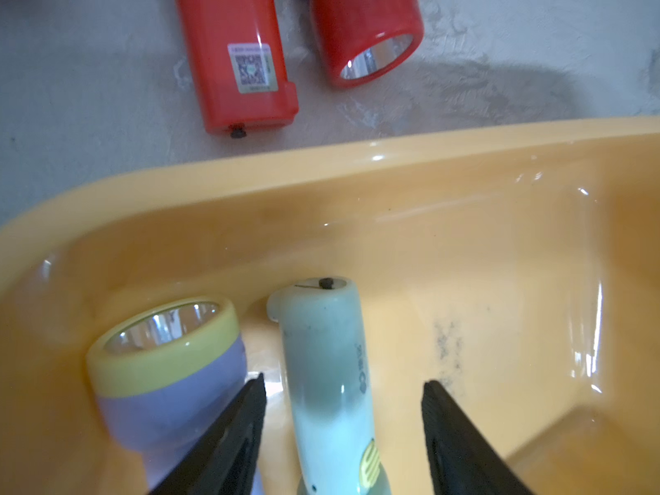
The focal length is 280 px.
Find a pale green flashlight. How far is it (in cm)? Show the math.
Pixel: (327, 364)
Edge pixels: (289, 396), (370, 383)
Size in pixels = sqrt((370 - 289)**2 + (396 - 383)**2) = 82 px
Actual size ~ 3.2 cm
Depth = focal length * actual size / size in pixels = 280 * 3.2 / 82 = 10.9 cm
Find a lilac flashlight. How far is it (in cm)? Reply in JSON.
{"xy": [169, 385], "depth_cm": 8.6}
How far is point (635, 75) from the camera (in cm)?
24.0
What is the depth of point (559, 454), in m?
0.217
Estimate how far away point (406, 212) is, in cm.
15.6
